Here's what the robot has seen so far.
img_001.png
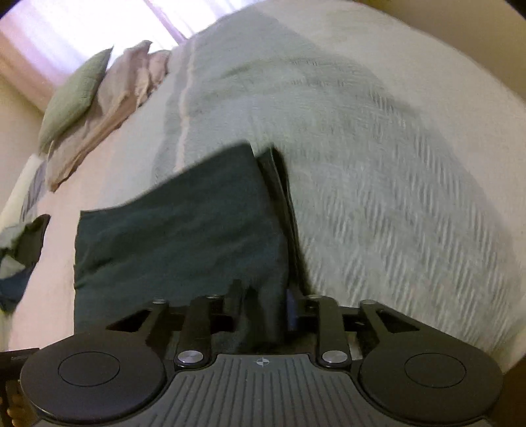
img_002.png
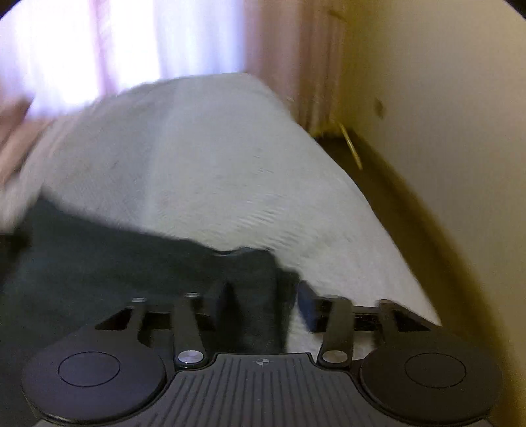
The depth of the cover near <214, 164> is 30.5 centimetres.
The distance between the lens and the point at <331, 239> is 20.3 centimetres.
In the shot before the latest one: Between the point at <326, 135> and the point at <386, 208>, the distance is 11.9 centimetres.
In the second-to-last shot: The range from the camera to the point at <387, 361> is 4.9 centimetres.
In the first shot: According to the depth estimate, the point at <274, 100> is 34.9 centimetres from the camera.
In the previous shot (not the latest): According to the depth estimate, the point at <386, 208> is 18.9 centimetres from the camera.
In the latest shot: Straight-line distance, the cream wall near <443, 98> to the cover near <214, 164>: 87.5 centimetres.
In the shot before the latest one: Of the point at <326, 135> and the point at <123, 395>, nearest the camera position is the point at <123, 395>.
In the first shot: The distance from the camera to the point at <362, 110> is 25.5 centimetres.
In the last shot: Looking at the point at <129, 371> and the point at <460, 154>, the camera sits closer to the point at <129, 371>.
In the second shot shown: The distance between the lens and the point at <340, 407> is 3.8 centimetres.
